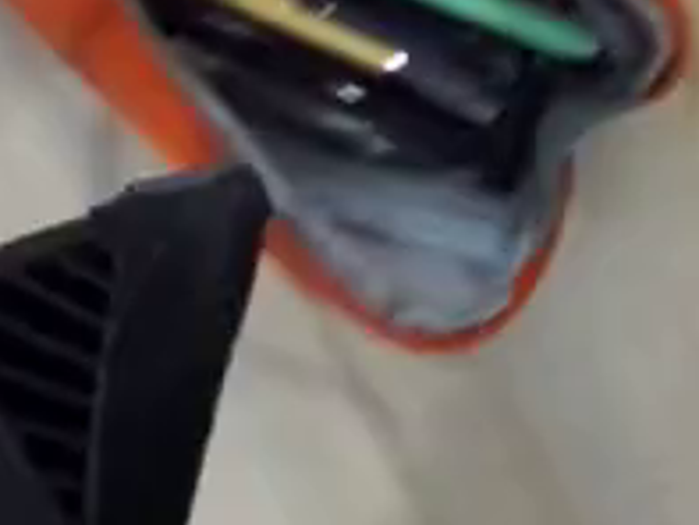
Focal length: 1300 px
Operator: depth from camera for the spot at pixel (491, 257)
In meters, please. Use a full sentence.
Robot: From the viewpoint of this photo, the spot at pixel (491, 257) is 0.352 meters away.
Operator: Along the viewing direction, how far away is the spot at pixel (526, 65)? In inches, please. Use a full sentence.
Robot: Seen from the camera, the spot at pixel (526, 65) lies at a depth of 14.1 inches.
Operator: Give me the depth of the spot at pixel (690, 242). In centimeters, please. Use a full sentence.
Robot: Measured from the camera, the spot at pixel (690, 242) is 39.7 centimeters away.
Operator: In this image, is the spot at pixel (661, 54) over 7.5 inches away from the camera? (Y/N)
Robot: Y
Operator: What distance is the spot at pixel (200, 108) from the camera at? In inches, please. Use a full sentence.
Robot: The spot at pixel (200, 108) is at a depth of 12.1 inches.
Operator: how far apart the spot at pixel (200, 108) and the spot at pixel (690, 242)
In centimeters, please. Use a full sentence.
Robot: The direct distance between the spot at pixel (200, 108) and the spot at pixel (690, 242) works out to 16.9 centimeters.
